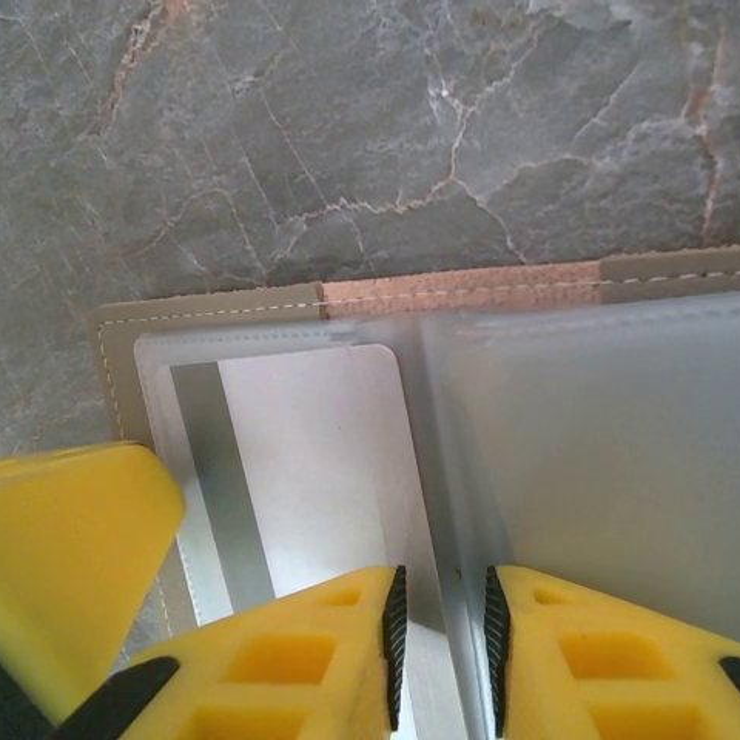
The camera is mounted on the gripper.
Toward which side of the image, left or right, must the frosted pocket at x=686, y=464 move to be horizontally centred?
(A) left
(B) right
A
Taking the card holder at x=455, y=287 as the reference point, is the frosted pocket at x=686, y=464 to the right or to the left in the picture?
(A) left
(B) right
B
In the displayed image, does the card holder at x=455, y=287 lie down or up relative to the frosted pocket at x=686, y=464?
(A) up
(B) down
A
